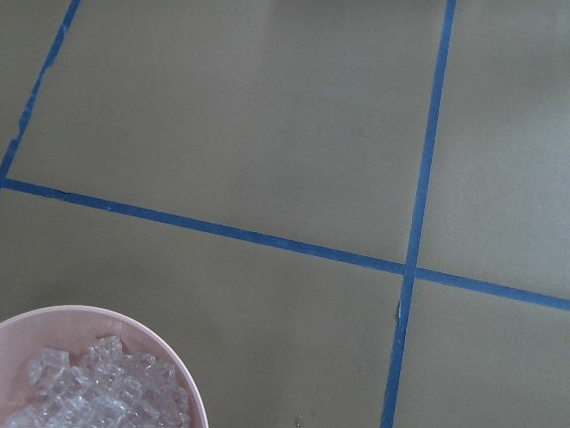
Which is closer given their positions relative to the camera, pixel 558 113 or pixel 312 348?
pixel 312 348

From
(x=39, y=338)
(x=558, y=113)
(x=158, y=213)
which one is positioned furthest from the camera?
(x=558, y=113)

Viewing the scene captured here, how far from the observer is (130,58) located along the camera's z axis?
0.486m

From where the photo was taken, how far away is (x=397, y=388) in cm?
39.8

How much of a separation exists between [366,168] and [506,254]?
15.4 cm

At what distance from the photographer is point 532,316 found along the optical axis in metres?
0.417

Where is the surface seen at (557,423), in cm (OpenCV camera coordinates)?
(23.4, 18.0, 39.2)

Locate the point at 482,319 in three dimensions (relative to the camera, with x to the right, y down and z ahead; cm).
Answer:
(17.8, 9.5, 41.5)

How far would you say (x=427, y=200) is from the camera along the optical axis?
446mm

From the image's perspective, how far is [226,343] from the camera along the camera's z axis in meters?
0.406

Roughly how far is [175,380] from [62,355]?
95mm

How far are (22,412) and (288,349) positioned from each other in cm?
21.7

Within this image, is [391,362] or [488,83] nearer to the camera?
[391,362]

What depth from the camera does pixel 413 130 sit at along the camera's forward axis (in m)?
0.467

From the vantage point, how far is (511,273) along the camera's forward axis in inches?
16.83

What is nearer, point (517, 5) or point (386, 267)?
point (386, 267)

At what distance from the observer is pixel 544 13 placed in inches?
20.06

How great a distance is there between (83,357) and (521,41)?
0.534m

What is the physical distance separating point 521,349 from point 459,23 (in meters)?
0.343

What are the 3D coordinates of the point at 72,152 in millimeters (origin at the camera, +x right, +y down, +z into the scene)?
(-210, -61, 455)

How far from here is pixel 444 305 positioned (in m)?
0.418

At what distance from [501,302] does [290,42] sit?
0.336 meters

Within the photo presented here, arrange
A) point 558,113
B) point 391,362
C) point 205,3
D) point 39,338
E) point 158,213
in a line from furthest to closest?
point 205,3
point 558,113
point 158,213
point 391,362
point 39,338
